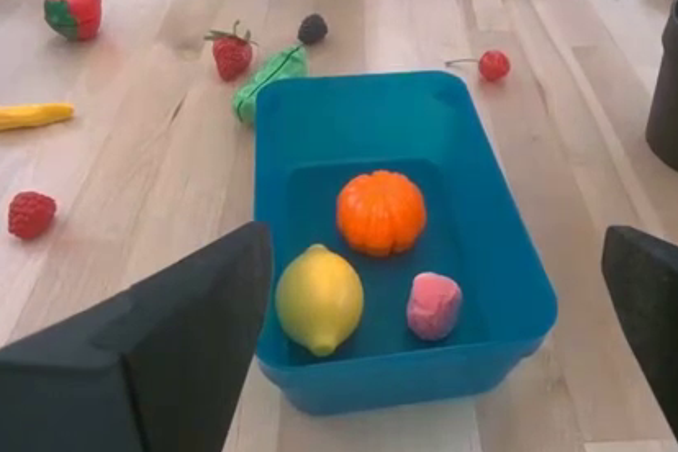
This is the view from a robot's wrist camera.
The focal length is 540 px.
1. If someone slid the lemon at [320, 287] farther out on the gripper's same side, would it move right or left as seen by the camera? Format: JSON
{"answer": "left"}
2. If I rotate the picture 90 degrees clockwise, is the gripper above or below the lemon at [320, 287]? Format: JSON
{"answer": "below"}
